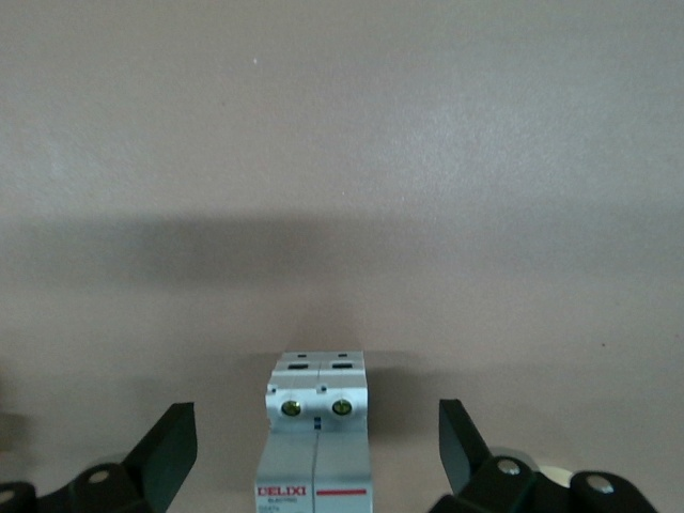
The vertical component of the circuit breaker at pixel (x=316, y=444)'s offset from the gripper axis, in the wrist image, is 0.1cm down.
